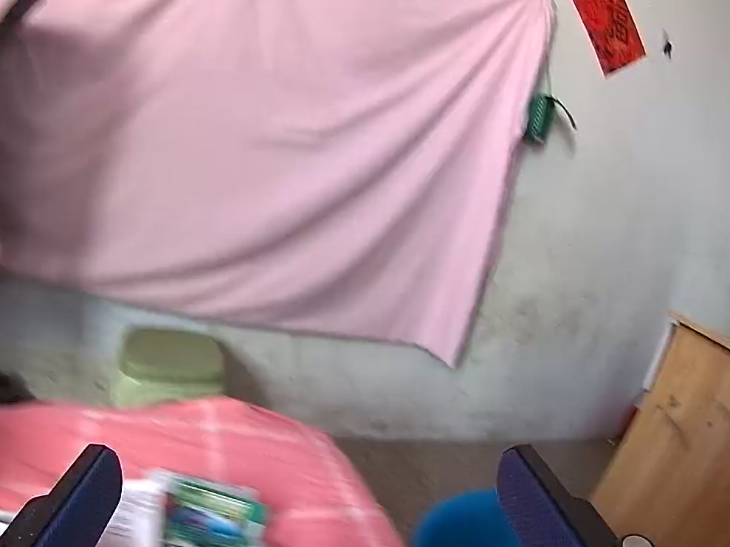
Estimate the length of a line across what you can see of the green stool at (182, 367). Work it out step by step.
Real span ≈ 22.6 cm
Opposite edges: (118, 367), (224, 367)
Span in pixels = 224 - 118 = 106 px
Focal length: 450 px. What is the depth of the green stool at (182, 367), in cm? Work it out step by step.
Distance from the camera = focal length × real span / span in pixels = 450 × 22.6 / 106 = 95.9 cm
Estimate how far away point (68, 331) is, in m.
1.06
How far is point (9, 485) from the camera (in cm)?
25.6
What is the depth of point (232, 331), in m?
1.17
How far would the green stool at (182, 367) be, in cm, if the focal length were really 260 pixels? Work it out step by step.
Distance from the camera = focal length × real span / span in pixels = 260 × 22.6 / 106 = 55.4 cm
